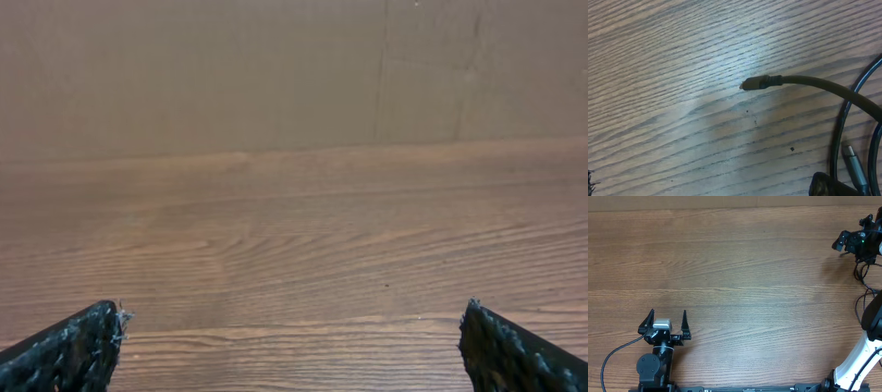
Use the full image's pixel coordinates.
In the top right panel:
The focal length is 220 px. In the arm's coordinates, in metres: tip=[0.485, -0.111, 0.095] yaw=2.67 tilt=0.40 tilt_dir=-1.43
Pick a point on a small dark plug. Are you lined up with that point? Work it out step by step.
Small dark plug: at (751, 84)
Going straight down, the gripper lands at: (730, 130)
Error right in the image ≈ 0.017 m
Error up in the image ≈ 0.040 m
Image right, in the arm's axes = (cos(yaw), sin(yaw)) = (cos(2.67), sin(2.67)) = (-0.891, 0.454)
Image up, in the arm's axes = (-sin(yaw), cos(yaw)) = (-0.454, -0.891)
Move = error right × image right + error up × image up = 0.017 × (-0.891, 0.454) + 0.040 × (-0.454, -0.891) = (-0.033, -0.028) m
Goal = tip + move = (0.485, -0.111) + (-0.033, -0.028) = (0.452, -0.139) m
Length of the move = √((-0.033)² + (-0.028)²) = 0.043 m
Lined up (within 0.02 m)? 0.043 ≥ 0.02, so no
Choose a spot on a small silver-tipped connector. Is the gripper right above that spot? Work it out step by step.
Small silver-tipped connector: at (852, 161)
Going straight down, the gripper lands at: (730, 130)
Error right in the image ≈ 0.091 m
Error up in the image ≈ -0.016 m
Image right, in the arm's axes = (cos(yaw), sin(yaw)) = (cos(2.67), sin(2.67)) = (-0.891, 0.454)
Image up, in the arm's axes = (-sin(yaw), cos(yaw)) = (-0.454, -0.891)
Move = error right × image right + error up × image up = 0.091 × (-0.891, 0.454) + (-0.016) × (-0.454, -0.891) = (-0.074, 0.056) m
Goal = tip + move = (0.485, -0.111) + (-0.074, 0.056) = (0.411, -0.055) m
Length of the move = √((-0.074)² + 0.056²) = 0.093 m
Lined up (within 0.02 m)? 0.093 ≥ 0.02, so no
